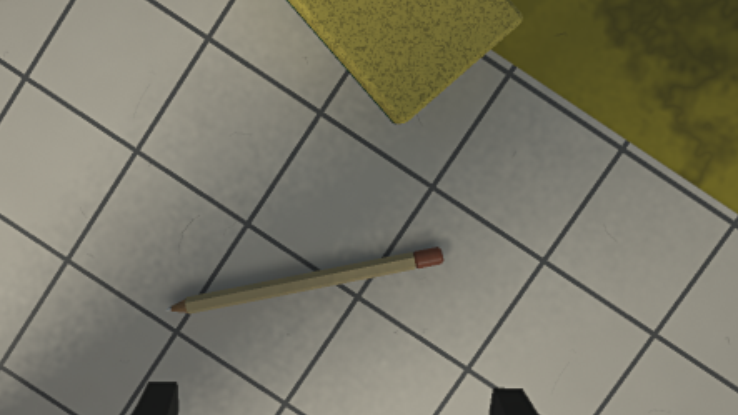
<question>The pencil at pixel <310, 280> closer than 13 cm to the lens? Return JSON.</question>
<answer>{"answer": false}</answer>
<question>How far is pixel <127, 329> from me, looking through this camera? In cm, please. Return JSON.</question>
<answer>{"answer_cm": 28.8}</answer>
<question>Distance of the pencil at pixel <310, 280> relative to pixel <337, 45>? In cm, please. Return JSON.</question>
<answer>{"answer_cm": 9.6}</answer>
